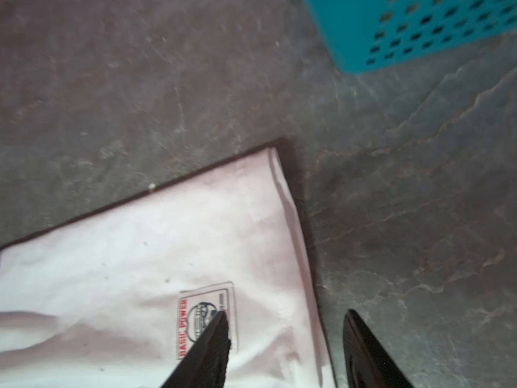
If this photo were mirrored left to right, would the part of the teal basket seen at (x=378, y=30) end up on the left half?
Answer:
yes
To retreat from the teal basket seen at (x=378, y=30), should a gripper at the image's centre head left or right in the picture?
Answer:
left
